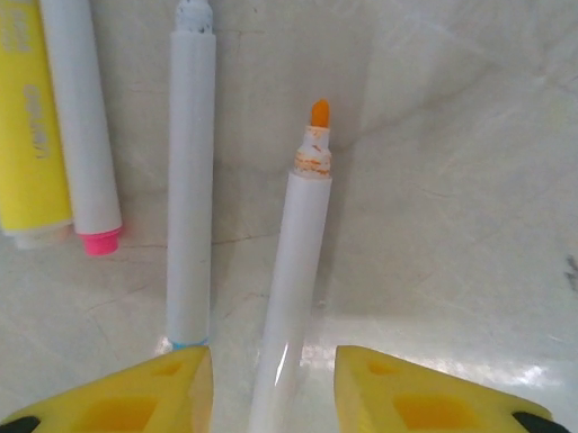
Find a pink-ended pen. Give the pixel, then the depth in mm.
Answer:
[74, 90], 86 mm

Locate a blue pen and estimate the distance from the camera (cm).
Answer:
[190,179], 9.4 cm

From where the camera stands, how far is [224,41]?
0.09m

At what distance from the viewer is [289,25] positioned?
0.291 feet

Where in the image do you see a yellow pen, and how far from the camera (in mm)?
(3,90), 82 mm

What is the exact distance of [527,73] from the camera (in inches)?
3.50

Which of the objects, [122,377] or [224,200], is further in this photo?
[224,200]

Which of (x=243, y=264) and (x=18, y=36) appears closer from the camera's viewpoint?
(x=18, y=36)

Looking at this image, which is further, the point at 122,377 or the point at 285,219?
the point at 285,219

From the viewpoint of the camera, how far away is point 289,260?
0.319ft

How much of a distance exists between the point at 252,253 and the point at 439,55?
0.06m

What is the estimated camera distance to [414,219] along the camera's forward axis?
0.325 feet

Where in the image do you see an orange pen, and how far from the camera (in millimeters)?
(293, 269), 98 millimeters

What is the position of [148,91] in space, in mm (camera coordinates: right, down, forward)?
(-31, -27, 94)

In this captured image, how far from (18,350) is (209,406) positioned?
0.200 ft

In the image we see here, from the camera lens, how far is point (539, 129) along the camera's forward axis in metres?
0.09

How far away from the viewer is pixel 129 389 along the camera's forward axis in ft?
0.23

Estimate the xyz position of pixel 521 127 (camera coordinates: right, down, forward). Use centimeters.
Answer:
(4.8, -1.8, 9.2)

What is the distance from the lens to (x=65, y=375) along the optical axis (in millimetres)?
117

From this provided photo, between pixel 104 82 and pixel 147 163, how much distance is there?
2.0 centimetres

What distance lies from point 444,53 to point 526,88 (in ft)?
0.06
